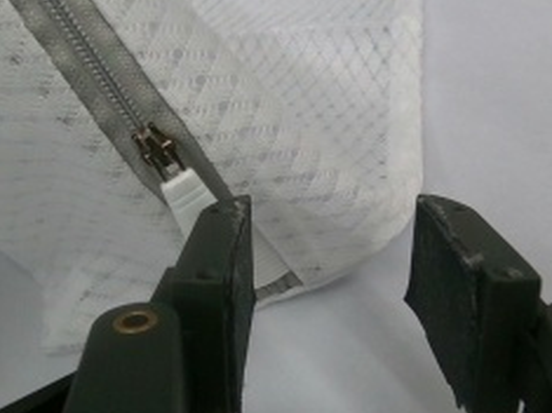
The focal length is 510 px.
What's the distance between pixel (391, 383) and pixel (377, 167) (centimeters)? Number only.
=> 6.5
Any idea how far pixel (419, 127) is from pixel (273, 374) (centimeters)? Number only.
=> 8.9
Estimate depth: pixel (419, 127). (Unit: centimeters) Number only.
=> 16.2
